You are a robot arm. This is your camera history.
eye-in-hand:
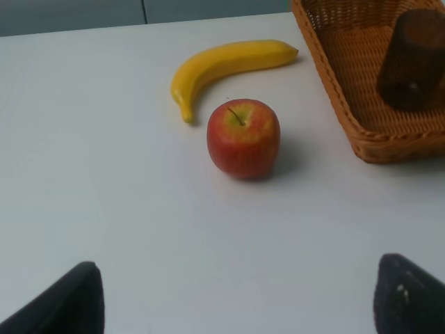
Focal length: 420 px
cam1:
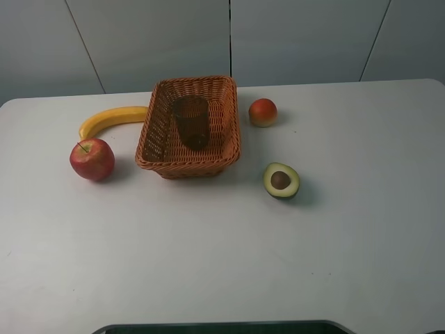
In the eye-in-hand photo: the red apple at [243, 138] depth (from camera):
16.4 inches
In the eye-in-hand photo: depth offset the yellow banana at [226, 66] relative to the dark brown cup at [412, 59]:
4.0 inches
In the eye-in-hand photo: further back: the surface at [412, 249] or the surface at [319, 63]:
The surface at [319, 63]
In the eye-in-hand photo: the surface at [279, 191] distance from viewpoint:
18.0 inches
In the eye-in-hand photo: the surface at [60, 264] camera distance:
15.8 inches
